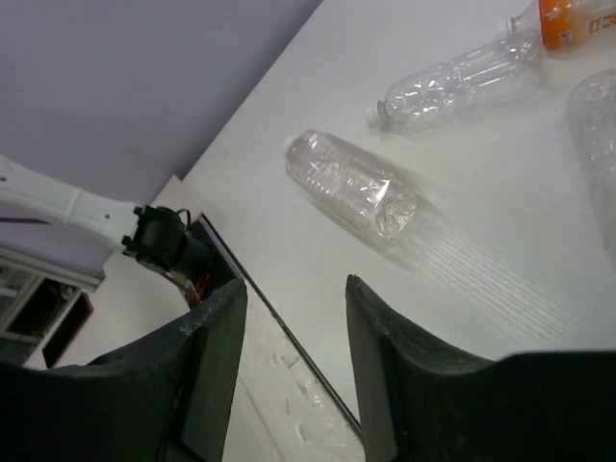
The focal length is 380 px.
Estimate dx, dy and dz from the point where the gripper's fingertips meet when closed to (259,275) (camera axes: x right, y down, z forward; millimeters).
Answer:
(-69, 42, 414)

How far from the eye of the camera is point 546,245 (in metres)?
0.356

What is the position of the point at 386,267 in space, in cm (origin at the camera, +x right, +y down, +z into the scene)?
(9.0, 3.9, 44.7)

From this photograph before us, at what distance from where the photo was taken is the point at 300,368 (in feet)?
1.507

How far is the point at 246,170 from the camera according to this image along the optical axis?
69.1 cm

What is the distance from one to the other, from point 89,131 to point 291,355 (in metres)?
0.570

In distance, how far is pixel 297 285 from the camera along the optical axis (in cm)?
51.4

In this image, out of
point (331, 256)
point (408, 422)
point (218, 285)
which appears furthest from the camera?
point (218, 285)

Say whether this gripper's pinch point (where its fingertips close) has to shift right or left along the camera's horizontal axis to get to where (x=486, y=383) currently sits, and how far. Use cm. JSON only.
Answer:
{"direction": "right", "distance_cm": 2.4}

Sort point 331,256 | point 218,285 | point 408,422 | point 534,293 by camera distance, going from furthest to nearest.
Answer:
point 218,285 → point 331,256 → point 534,293 → point 408,422

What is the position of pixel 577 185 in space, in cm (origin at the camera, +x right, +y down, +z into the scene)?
(25.6, -4.7, 36.1)

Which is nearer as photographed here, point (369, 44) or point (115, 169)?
point (369, 44)

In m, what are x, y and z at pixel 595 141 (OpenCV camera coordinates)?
(0.246, -0.080, 0.324)

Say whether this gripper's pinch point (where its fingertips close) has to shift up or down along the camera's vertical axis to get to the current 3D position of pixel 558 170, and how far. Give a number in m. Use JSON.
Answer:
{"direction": "up", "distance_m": 0.082}

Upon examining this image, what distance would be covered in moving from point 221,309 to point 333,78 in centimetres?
61.6

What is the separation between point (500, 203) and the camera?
397mm

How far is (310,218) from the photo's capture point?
549 millimetres

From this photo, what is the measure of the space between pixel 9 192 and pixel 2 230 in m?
0.355

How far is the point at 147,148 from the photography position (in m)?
0.781

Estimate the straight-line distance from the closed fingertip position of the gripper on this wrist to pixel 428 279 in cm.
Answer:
29.5

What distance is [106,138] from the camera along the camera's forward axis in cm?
72.8

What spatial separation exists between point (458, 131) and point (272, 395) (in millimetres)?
396

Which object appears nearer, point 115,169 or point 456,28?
point 456,28

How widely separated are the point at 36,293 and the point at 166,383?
281.9 cm

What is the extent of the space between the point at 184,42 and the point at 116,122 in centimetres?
19.9

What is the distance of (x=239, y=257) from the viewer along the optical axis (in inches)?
23.98
